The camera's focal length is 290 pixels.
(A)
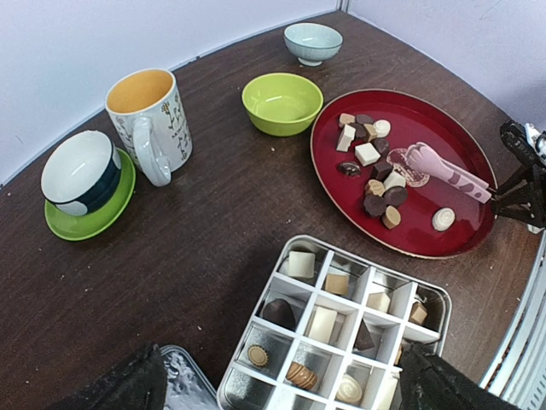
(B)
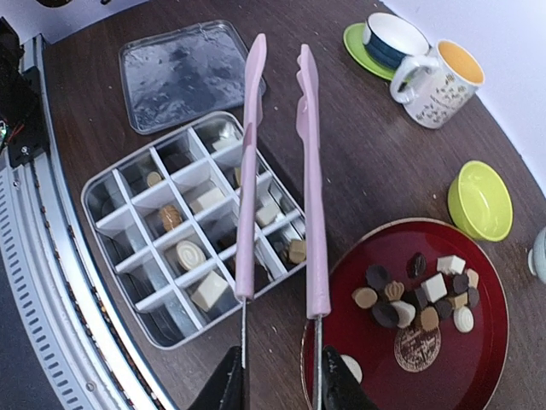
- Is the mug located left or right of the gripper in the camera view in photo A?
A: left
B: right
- A
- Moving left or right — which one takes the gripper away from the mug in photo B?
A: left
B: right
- A
